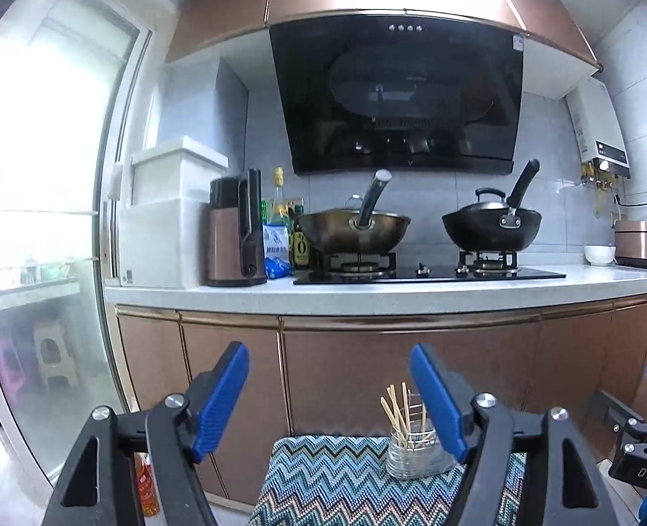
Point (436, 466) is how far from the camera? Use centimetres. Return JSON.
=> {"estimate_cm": 37.2}
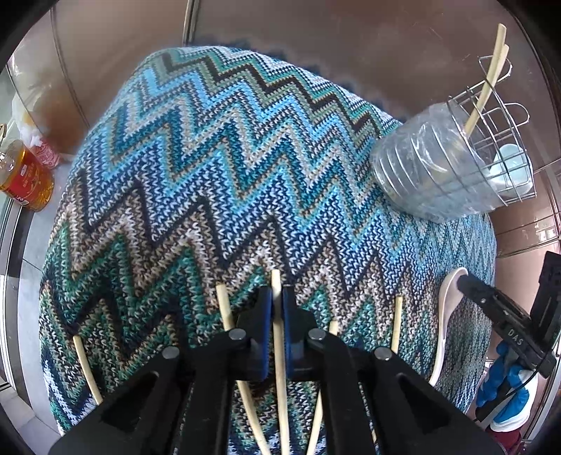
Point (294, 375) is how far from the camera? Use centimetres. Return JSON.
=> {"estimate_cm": 6.2}
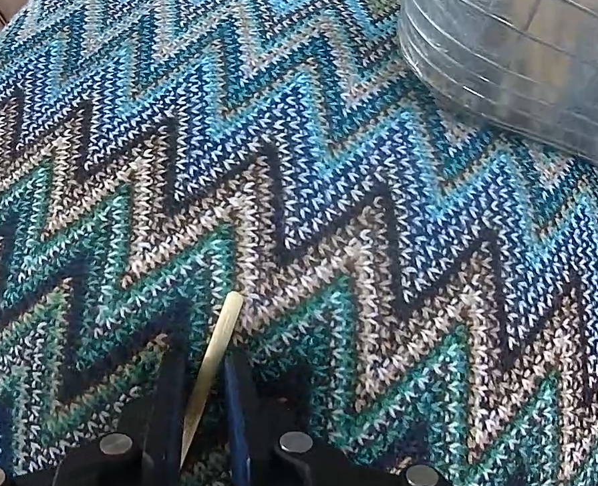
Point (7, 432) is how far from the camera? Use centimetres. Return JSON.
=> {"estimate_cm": 10.3}
